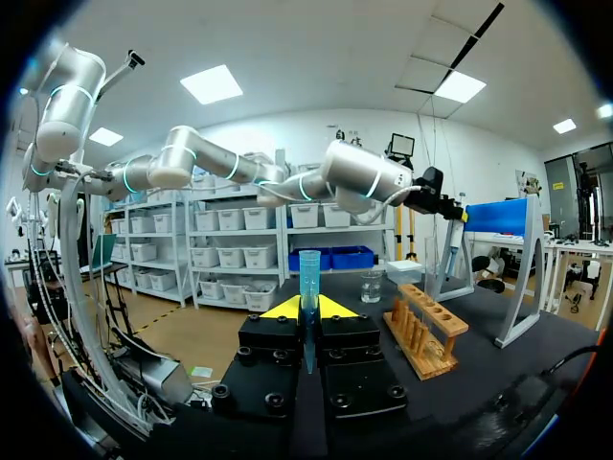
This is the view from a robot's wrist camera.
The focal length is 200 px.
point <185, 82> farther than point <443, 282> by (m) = 0.9
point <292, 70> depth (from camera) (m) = 1.7
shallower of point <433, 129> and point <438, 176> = point <438, 176>
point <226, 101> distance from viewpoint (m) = 2.2
